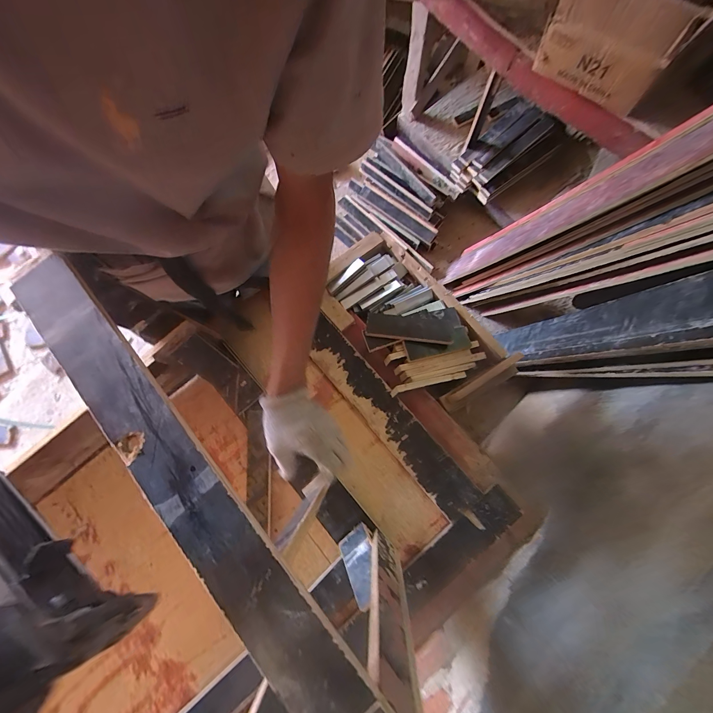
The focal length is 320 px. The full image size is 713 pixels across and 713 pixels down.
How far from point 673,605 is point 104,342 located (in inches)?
25.85

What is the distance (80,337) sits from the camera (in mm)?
322

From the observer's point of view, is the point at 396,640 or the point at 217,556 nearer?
the point at 217,556

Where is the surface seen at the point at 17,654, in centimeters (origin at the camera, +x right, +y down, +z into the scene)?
(-16.7, 14.7, 15.8)

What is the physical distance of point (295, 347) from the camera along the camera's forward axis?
428 millimetres

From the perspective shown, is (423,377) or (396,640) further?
(423,377)

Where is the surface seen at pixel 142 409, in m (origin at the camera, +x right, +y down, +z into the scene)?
(-0.205, 0.050, 0.306)

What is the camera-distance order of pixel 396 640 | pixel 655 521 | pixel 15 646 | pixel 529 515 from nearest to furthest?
1. pixel 15 646
2. pixel 396 640
3. pixel 655 521
4. pixel 529 515

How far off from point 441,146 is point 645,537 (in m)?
1.417

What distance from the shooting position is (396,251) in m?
0.743

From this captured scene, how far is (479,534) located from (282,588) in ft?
1.581

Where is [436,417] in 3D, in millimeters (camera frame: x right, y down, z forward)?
(169, 128, 672)

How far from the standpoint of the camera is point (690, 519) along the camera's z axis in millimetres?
423

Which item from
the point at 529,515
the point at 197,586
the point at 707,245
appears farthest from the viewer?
the point at 707,245

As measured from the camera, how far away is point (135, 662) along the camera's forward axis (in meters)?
0.627

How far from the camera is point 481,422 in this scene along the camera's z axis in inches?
49.85

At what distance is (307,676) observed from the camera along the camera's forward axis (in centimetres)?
25.4

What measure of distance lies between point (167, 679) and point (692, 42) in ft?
5.122

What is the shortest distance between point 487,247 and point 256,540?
3.659 feet

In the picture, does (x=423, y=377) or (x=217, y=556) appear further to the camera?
(x=423, y=377)

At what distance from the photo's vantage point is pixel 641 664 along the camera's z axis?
325mm

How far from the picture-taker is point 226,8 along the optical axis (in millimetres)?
151

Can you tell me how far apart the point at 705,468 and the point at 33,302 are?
891 millimetres
